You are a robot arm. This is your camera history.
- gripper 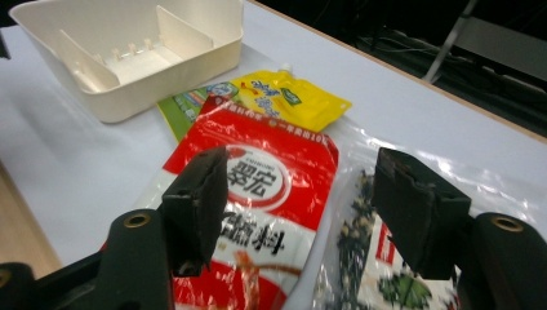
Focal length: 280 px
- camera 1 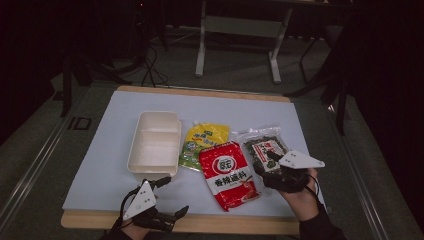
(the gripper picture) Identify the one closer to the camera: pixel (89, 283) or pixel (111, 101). Pixel (89, 283)
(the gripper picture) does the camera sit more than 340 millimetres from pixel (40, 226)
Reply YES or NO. NO
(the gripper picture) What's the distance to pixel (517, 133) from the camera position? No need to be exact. 382 millimetres
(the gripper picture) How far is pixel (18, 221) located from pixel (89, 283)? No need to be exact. 255 millimetres
